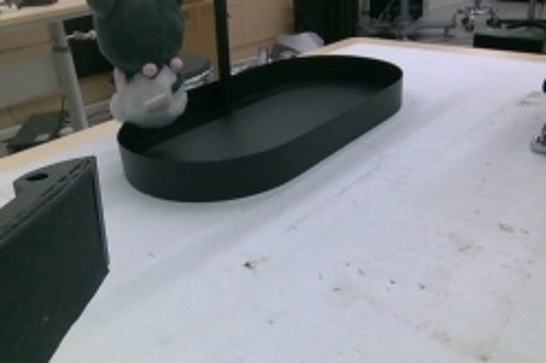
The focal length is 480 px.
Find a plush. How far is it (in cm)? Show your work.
Location: (133, 5)
Endpoints: (99, 42), (180, 36)
Size in the image = sqrt((180 - 99)^2 + (42 - 36)^2) = 81 px
Physical size ≈ 5.6 cm
Distance = focal length * physical size / size in the image = 480 * 5.6 / 81 = 33.2 cm
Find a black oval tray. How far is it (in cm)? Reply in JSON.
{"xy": [269, 119], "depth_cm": 44.7}
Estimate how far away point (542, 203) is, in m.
0.29
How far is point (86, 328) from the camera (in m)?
0.22
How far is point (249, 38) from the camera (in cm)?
330.0
